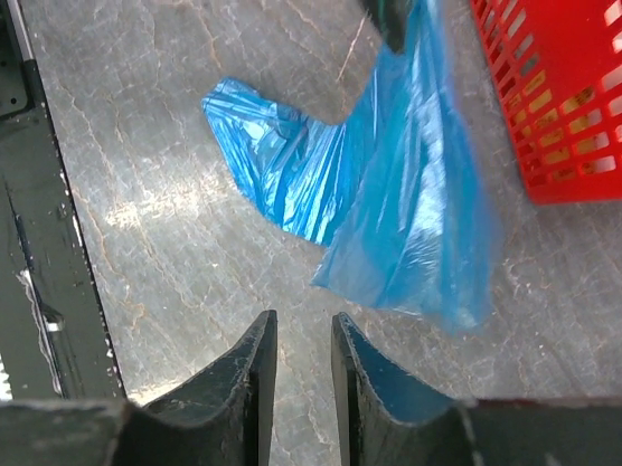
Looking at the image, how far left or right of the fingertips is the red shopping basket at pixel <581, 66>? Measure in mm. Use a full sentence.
The left/right gap between the gripper fingers and the red shopping basket at pixel <581, 66> measures 173 mm right.
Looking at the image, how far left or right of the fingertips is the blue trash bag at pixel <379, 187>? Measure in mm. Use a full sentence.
The left/right gap between the gripper fingers and the blue trash bag at pixel <379, 187> measures 24 mm right.
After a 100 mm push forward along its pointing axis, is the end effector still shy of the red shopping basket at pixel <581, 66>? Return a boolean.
True
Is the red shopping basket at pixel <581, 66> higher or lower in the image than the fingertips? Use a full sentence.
In the image, the red shopping basket at pixel <581, 66> appears higher than the fingertips.
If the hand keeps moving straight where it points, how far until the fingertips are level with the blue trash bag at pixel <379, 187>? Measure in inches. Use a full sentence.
The fingertips would come level with the blue trash bag at pixel <379, 187> after a forward move of 1.0 in.
